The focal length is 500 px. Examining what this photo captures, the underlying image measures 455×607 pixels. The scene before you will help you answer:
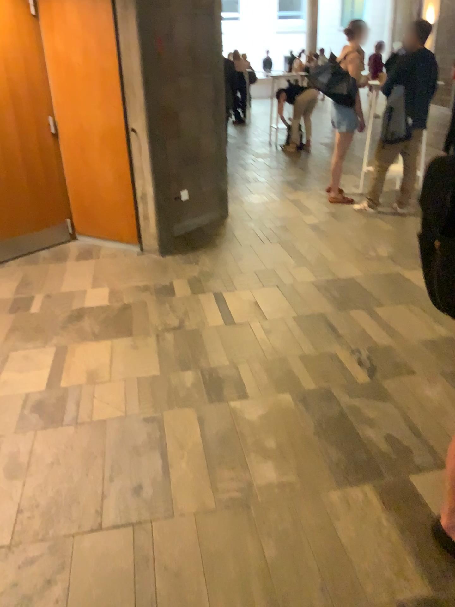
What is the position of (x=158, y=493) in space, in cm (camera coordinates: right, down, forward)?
(-26, 74, 190)

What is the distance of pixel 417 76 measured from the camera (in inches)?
176

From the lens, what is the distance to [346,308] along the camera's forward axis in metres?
3.31

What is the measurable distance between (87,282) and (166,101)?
1.66 meters

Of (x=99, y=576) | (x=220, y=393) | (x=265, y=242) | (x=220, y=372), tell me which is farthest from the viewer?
(x=265, y=242)

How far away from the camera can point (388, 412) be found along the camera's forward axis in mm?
2305

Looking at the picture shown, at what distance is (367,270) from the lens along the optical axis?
3896 mm

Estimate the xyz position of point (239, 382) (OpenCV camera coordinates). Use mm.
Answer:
(65, 432, 2570)

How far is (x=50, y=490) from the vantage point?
1926 millimetres

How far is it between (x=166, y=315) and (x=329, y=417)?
4.56ft

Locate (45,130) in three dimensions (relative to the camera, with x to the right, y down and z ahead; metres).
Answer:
(-1.51, -1.38, 4.20)

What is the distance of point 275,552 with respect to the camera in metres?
1.66

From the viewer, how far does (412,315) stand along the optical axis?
3174 millimetres

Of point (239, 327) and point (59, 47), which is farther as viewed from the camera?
point (59, 47)

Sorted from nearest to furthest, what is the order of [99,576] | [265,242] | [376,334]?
1. [99,576]
2. [376,334]
3. [265,242]

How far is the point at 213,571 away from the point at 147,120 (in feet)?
10.7

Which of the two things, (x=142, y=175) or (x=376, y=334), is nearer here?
(x=376, y=334)

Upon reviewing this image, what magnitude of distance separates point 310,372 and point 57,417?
4.16 ft

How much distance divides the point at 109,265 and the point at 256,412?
2.25 m

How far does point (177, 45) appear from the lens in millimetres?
4184

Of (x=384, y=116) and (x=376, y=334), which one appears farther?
(x=384, y=116)

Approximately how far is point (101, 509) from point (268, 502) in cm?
61

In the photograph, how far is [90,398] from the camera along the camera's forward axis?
2463mm
